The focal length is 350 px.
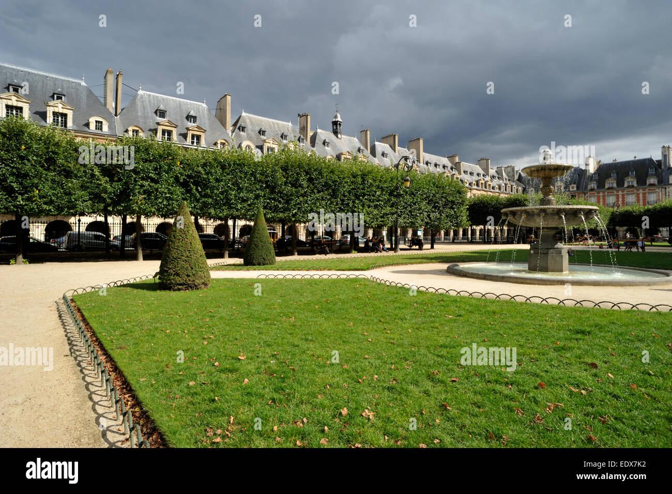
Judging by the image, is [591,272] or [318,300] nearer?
[318,300]

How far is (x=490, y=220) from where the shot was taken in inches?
1965

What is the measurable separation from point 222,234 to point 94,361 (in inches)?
1568

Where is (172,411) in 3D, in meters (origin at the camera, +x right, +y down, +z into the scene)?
(-1.66, 1.67, 3.57)

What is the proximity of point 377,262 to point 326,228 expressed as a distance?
26.3 meters

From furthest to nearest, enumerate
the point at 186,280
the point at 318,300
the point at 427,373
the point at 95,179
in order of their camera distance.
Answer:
the point at 95,179 > the point at 186,280 > the point at 318,300 > the point at 427,373

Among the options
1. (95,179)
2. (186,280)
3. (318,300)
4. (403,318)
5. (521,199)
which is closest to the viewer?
(403,318)

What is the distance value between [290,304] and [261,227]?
9.39 metres

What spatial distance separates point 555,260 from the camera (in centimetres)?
1179

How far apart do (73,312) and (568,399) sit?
355 inches

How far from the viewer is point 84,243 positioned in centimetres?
2989

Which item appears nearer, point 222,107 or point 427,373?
point 427,373

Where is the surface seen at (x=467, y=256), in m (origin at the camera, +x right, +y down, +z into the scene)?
(8.51, 0.58, 22.72)

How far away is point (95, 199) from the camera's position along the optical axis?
67.2ft

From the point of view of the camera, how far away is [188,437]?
10.2 feet

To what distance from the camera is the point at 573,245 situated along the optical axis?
3928 centimetres

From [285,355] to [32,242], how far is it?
28968mm

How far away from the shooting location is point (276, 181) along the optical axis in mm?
24500

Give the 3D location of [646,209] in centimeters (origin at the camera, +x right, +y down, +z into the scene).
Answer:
(4225, -509, 4775)

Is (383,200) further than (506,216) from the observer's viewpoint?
Yes

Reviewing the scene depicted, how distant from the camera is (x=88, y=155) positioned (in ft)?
66.0

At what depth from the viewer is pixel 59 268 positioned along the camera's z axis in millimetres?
16719
